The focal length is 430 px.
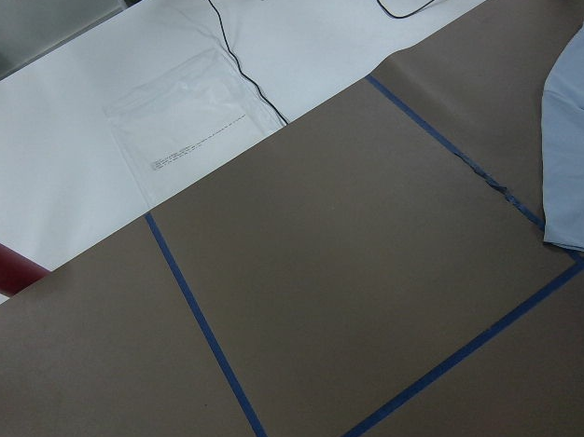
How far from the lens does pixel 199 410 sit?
1.608ft

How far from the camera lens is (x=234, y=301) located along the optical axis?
21.47 inches

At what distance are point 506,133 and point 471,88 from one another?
3.70 inches

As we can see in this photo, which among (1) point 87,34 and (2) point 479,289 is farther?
(1) point 87,34

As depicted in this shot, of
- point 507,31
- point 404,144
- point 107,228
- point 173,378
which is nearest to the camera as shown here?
point 173,378

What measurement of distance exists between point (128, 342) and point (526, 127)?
0.594 metres

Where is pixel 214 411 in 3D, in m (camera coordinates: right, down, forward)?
(-0.088, 0.217, 0.486)

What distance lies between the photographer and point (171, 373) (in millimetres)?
517

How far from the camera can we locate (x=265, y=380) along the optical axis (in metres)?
0.492

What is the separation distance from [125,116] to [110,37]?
0.280 meters

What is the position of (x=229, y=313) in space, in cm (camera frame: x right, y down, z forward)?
(-7.8, 11.8, 53.9)

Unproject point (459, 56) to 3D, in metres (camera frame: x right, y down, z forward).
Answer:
(0.257, -0.249, 0.668)

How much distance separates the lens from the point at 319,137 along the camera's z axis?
0.644m

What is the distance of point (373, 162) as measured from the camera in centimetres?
60.5

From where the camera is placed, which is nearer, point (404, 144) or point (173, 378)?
point (173, 378)

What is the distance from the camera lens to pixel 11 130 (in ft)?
3.116

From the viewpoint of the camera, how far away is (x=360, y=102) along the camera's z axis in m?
0.661

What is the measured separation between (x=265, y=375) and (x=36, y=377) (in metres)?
0.299

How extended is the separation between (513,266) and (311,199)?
0.855 ft

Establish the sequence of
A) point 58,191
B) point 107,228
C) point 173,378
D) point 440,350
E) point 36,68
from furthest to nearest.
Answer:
point 36,68
point 58,191
point 107,228
point 173,378
point 440,350

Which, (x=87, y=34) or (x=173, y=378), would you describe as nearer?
(x=173, y=378)

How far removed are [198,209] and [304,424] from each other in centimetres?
32.0

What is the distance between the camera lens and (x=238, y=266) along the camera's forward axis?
0.567 meters
